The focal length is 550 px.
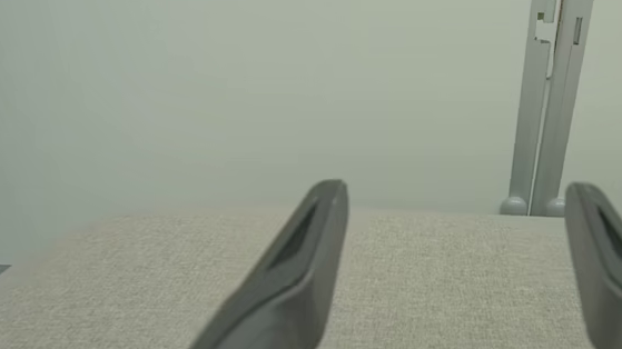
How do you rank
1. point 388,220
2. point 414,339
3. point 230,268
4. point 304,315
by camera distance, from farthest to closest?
point 388,220 → point 230,268 → point 414,339 → point 304,315

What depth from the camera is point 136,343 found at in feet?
1.119

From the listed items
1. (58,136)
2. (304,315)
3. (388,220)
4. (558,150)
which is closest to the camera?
(304,315)

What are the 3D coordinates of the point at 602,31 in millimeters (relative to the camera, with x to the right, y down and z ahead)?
(370, -186, 634)

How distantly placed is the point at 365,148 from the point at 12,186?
21.01 inches

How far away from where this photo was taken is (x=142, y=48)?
78.4cm

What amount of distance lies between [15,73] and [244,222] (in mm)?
533

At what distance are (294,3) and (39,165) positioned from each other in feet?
1.496

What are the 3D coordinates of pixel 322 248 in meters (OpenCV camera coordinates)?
(0.002, 0.012, 0.089)

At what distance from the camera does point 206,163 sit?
2.734 feet

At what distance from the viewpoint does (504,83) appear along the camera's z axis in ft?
2.267

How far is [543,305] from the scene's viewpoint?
32.9 cm

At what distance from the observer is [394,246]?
413 millimetres

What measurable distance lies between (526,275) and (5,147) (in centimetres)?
79.5

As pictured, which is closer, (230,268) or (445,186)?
(230,268)

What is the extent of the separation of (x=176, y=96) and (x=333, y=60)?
225 mm

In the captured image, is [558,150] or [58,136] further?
[58,136]

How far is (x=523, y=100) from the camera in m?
0.695

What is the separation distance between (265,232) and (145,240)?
91mm

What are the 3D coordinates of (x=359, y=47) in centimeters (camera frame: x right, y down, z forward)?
(6.5, -16.9, 71.7)

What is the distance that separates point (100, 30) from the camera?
0.787 meters

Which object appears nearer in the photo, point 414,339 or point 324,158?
point 414,339

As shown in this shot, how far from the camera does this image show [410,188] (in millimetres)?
781
